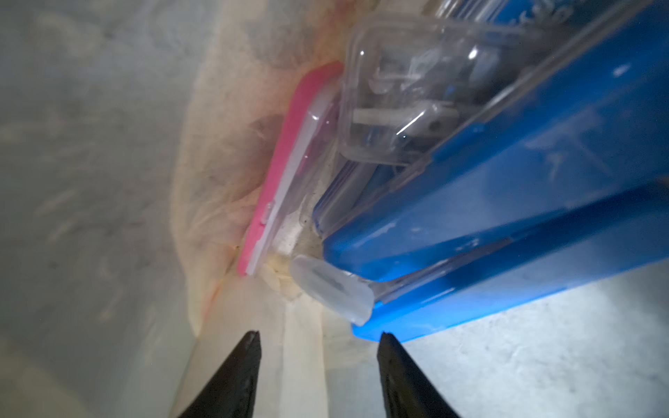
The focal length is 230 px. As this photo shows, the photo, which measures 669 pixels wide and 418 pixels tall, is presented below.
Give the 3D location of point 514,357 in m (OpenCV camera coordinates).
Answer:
(0.121, 0.087, 0.148)

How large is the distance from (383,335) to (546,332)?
0.120 meters

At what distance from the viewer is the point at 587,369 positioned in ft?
0.417

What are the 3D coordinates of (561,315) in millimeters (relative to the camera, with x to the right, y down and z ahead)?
(135, 56, 133)

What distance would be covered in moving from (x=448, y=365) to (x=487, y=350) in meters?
0.030

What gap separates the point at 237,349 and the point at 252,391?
0.058ft

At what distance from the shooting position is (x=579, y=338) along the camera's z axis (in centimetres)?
12.9

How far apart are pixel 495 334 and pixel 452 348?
3.1 centimetres

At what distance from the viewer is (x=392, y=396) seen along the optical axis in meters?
0.081

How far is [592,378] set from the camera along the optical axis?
0.126 metres

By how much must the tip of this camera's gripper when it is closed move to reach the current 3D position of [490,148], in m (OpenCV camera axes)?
(0.042, -0.065, -0.036)

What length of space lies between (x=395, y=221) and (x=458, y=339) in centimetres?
13.9

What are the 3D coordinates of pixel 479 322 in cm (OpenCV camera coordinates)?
(10.7, 7.2, 15.9)

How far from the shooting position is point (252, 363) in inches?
3.29

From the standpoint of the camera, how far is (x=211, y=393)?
0.063 m

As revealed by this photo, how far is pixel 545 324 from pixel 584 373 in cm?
2.6

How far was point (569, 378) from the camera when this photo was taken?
0.132 metres

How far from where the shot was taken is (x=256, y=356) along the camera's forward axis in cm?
8.9

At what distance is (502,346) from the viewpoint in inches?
5.95
